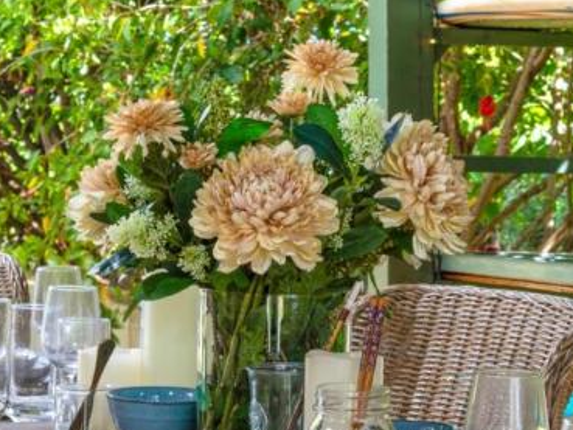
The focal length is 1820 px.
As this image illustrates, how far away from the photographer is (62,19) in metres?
4.63

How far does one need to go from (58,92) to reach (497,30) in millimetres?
1715

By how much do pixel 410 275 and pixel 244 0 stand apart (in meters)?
0.95

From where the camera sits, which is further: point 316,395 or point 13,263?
point 13,263

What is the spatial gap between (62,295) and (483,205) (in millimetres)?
2949

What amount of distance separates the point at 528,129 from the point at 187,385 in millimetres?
3301

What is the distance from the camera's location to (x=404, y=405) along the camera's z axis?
2713 mm

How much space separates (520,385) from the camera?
1.60 m

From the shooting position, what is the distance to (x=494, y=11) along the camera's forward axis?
12.4ft

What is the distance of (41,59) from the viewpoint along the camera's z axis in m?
4.91

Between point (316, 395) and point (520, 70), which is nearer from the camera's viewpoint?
point (316, 395)

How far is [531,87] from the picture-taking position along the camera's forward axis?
530 centimetres

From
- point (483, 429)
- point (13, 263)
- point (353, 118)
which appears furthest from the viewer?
point (13, 263)

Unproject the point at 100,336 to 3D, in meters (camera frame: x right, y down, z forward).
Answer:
(-0.23, 0.15, 2.26)

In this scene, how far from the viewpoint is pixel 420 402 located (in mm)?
2709

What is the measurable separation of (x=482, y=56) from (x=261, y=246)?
3.46 meters

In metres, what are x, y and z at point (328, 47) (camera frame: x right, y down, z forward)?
(0.05, -0.19, 2.02)

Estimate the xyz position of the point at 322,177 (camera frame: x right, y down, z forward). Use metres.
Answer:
(0.04, -0.04, 1.85)

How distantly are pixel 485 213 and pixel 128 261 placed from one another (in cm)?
333

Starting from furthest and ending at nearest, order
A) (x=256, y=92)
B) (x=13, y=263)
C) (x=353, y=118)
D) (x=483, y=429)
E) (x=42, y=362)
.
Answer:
(x=256, y=92) > (x=13, y=263) > (x=42, y=362) > (x=353, y=118) > (x=483, y=429)

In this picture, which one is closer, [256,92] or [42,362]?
[42,362]

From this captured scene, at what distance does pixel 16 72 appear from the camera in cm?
539

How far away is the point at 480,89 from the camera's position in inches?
203
